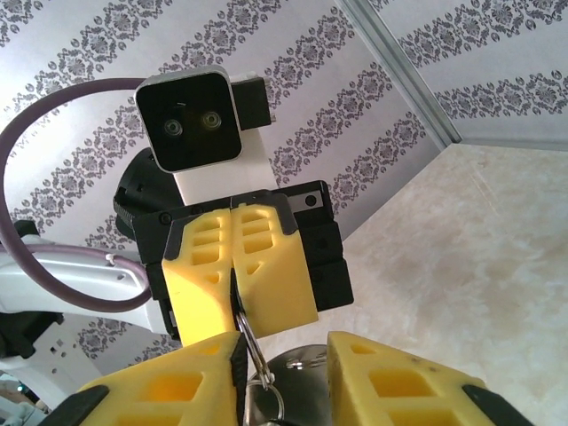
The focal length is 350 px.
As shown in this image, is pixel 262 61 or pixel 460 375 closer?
pixel 460 375

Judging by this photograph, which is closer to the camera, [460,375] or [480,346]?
[460,375]

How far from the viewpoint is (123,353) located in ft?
2.634

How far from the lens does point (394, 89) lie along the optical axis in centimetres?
75.2

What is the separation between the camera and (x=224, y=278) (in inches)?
4.32

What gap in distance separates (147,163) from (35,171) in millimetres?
595

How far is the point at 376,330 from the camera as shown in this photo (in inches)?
19.19

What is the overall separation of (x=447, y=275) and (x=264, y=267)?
431mm

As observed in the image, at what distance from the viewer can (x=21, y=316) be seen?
1.190ft

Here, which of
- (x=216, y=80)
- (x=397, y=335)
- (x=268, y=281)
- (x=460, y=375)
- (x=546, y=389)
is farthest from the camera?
(x=397, y=335)

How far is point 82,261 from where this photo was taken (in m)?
0.312

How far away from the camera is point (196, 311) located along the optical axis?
0.364 ft

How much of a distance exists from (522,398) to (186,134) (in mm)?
350

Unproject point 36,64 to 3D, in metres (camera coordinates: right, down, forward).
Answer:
(-0.458, -0.282, 0.640)

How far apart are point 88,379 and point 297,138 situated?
1.837 ft

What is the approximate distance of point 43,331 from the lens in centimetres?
38.6

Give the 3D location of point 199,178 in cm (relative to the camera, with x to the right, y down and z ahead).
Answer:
(-4.5, -2.0, 18.4)
